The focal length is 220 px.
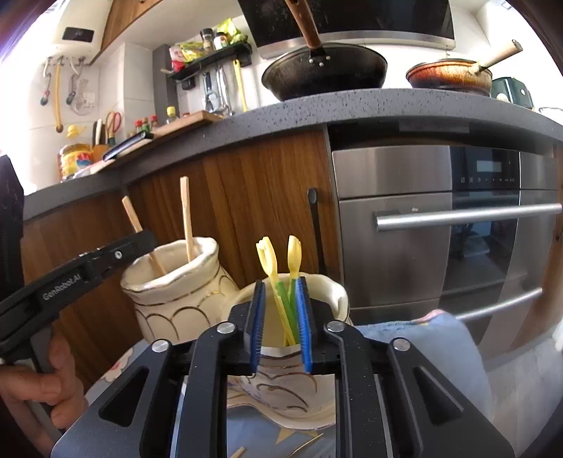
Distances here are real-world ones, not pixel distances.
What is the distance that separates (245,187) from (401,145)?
0.863 ft

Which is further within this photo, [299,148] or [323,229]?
[323,229]

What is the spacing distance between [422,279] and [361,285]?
0.121 meters

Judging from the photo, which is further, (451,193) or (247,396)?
(451,193)

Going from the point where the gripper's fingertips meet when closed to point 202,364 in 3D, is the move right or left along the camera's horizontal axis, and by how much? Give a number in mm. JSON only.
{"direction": "left", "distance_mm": 27}

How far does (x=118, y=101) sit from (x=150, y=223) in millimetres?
741

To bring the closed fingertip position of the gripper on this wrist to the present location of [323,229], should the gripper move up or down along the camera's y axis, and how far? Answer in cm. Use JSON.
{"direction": "up", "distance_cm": 4.2}

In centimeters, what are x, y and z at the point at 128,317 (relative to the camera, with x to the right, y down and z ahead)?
(-37.0, 20.4, 40.0)

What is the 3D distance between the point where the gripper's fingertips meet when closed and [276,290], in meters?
0.011

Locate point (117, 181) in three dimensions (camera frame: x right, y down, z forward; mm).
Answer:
(-379, -118, 384)

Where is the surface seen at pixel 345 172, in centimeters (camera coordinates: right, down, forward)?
(9.7, -9.1, 31.0)

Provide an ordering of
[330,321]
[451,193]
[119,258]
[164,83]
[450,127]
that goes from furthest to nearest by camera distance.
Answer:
[164,83], [450,127], [451,193], [119,258], [330,321]

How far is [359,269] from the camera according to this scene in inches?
14.08

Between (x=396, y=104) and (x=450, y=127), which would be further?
(x=450, y=127)

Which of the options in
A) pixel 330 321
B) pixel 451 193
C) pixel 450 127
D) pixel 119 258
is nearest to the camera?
pixel 330 321

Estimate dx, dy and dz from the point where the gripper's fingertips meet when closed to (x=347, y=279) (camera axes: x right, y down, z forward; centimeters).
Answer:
(11.6, 4.6, 24.2)

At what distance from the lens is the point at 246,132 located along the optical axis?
29.6 centimetres

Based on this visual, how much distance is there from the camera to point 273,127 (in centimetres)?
28.5

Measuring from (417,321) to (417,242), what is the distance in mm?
146

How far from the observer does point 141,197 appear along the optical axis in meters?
0.425

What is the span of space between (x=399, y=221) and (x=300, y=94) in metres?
0.396

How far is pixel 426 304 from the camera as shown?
1.137ft

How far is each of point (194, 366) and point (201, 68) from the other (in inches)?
43.00

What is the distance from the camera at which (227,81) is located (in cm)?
77.2

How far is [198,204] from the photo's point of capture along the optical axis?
1.285 ft

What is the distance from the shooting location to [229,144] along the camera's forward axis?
31.2 cm

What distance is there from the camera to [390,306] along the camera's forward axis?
368 millimetres
